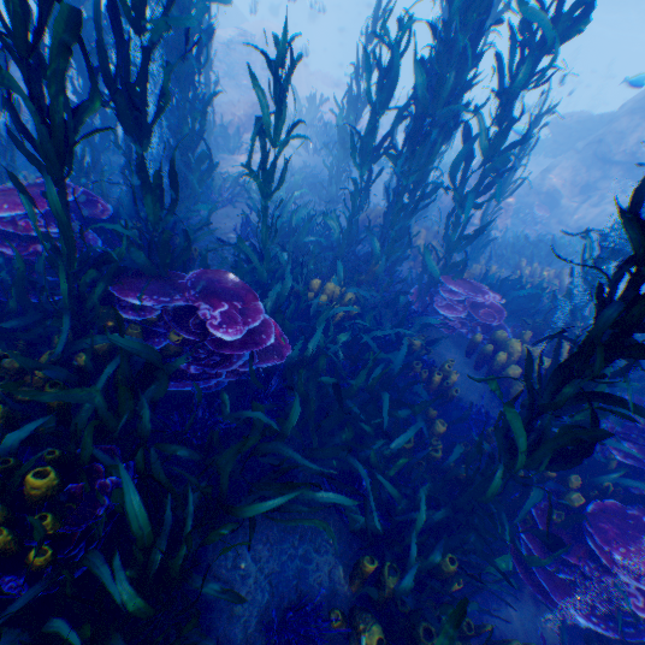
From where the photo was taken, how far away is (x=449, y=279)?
6.82m

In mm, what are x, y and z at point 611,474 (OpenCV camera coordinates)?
(3154, 1666, 4297)

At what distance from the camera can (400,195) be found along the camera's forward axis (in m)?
6.31

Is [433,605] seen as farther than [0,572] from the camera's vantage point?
Yes

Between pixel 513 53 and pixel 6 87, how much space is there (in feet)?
19.3

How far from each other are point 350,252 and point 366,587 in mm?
5570

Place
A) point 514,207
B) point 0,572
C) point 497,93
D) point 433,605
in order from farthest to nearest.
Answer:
point 514,207 > point 497,93 > point 433,605 > point 0,572

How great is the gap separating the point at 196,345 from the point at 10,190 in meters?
2.65

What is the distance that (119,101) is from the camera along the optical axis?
309 centimetres

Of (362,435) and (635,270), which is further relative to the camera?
(362,435)

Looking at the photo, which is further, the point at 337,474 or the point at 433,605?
the point at 337,474

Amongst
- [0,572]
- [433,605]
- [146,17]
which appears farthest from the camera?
[433,605]

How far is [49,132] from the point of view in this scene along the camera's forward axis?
8.65 ft

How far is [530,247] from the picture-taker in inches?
421

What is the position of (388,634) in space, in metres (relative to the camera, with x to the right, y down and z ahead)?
(0.57, 2.76, 3.38)

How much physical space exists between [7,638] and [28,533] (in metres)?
0.60

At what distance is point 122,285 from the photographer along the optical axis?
3.75 metres

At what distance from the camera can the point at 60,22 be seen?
221cm

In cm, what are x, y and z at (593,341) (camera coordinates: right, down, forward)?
(177, 12, 258)

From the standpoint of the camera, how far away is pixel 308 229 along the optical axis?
319 inches

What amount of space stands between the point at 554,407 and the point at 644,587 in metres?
2.39

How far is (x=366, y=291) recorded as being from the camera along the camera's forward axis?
659 cm

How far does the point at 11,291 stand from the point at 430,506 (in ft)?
16.0
